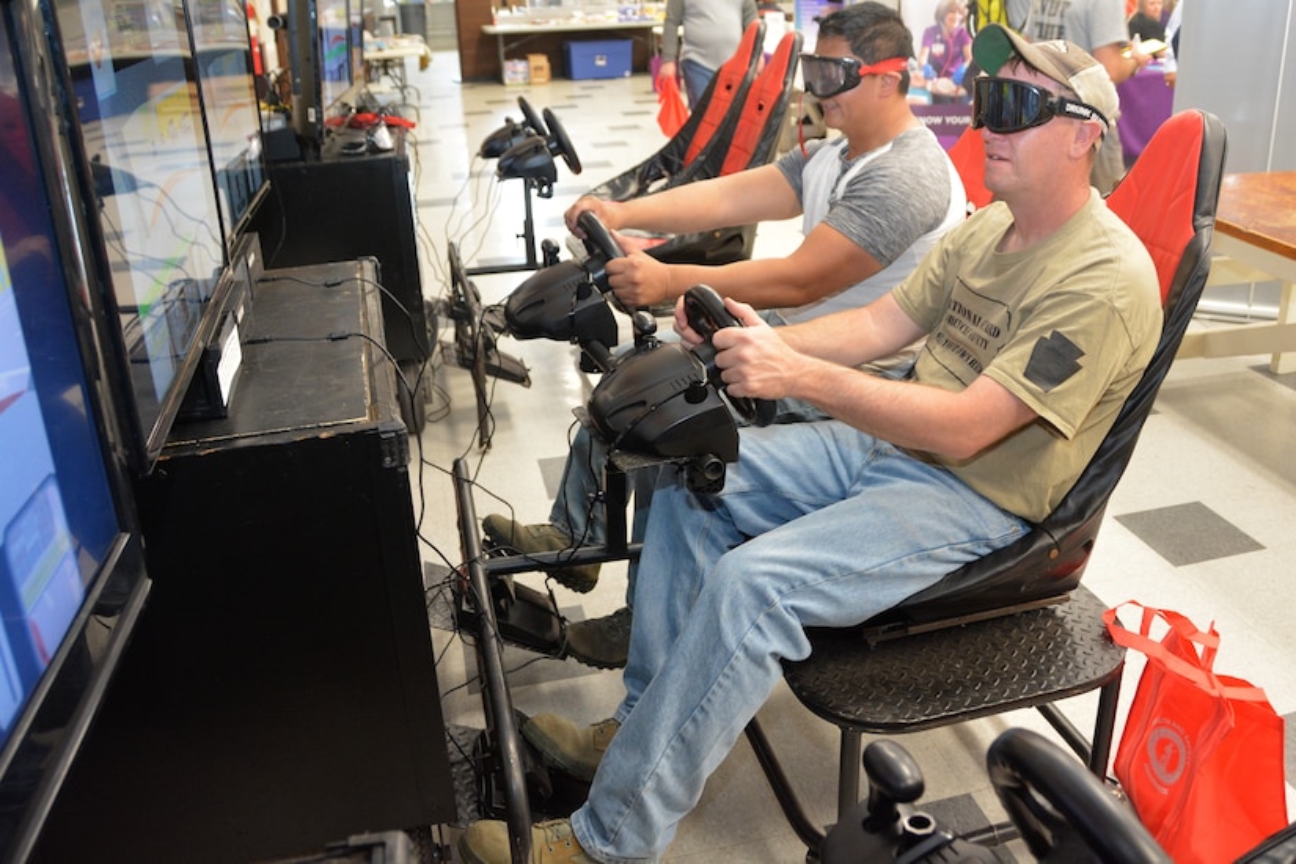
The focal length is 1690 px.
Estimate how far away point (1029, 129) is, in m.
2.671
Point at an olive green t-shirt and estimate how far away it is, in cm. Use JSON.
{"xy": [1039, 340], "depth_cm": 258.5}
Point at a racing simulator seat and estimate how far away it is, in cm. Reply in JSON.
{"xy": [720, 161], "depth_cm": 473.8}
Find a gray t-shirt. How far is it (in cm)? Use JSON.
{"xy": [878, 206], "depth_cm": 326.1}
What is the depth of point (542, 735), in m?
2.893
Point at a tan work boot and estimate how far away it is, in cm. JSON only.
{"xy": [541, 542], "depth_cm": 327.4}
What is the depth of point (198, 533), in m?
2.459
